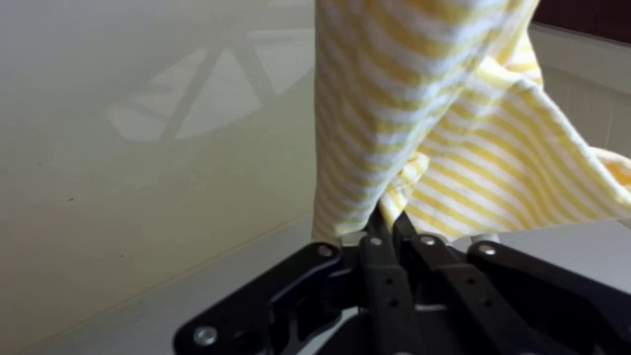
The z-distance from the camera to pixel (x=234, y=289) is one hundred sixty-nine centimetres.
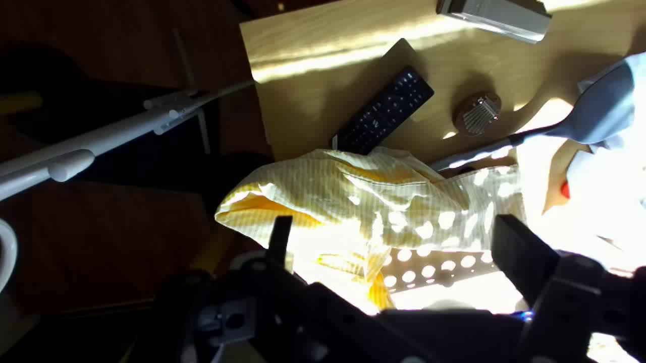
The z-distance from the camera to the stand at (x=113, y=135) is sixty-four centimetres.
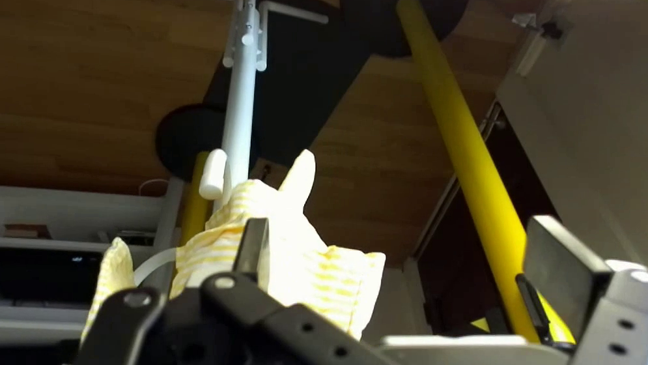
The z-distance from the camera to the stand at (x=242, y=94) is seventy-four centimetres.
